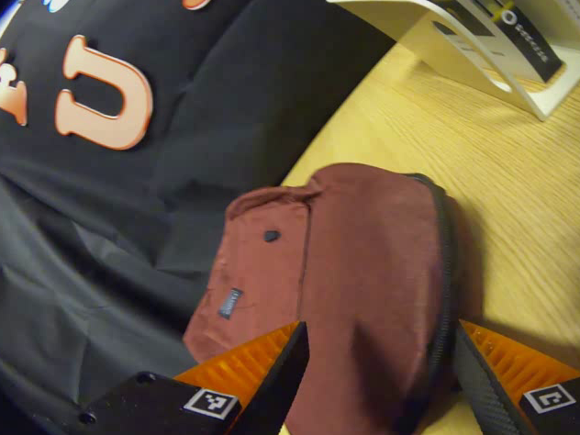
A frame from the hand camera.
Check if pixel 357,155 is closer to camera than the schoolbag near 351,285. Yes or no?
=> No.
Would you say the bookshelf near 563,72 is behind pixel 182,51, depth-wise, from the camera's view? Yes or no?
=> No.
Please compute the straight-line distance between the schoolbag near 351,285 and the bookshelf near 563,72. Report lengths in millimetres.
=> It's about 262 millimetres.
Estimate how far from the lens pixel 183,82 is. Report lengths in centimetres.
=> 56.3 centimetres.
